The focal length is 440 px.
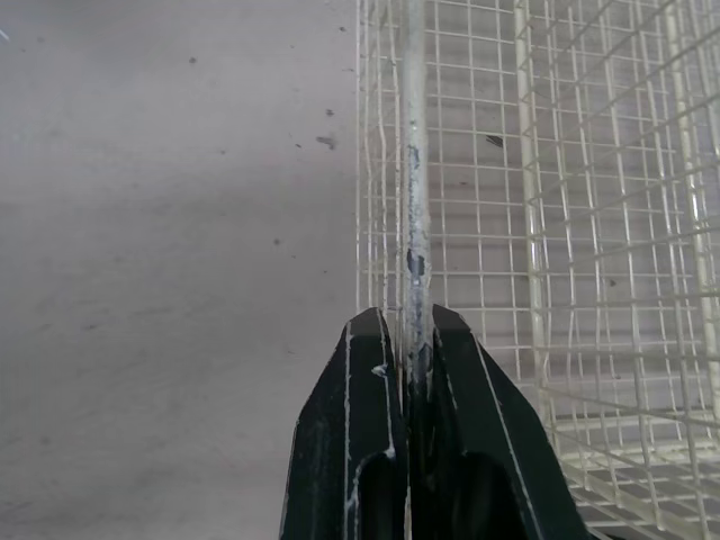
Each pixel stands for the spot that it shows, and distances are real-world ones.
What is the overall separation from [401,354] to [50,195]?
14.8cm

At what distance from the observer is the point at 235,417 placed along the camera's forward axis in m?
0.156

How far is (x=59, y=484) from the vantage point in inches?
5.68

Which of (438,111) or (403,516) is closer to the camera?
(403,516)

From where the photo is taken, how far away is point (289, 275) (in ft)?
0.546

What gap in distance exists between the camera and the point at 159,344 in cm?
15.6

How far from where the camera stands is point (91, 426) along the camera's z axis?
148 mm

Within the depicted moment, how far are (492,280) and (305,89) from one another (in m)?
0.107

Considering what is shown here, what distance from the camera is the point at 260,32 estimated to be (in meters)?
0.177

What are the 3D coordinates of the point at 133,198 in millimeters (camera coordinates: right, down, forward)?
(-83, -26, 160)

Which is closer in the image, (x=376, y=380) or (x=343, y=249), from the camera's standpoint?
(x=376, y=380)

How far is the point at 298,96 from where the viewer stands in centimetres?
17.6

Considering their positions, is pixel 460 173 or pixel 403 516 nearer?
pixel 403 516

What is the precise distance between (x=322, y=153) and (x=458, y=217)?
0.060 meters

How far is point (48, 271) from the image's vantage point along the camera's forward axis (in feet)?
0.500

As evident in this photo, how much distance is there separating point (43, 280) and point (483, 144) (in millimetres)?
174

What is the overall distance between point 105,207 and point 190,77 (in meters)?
0.059

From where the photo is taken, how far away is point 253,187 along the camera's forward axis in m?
0.169

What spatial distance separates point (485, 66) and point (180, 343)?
6.62 inches

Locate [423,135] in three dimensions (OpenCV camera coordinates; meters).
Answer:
(0.010, -0.023, 0.074)

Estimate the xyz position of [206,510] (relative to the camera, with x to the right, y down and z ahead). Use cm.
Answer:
(-5.3, 8.2, 15.0)
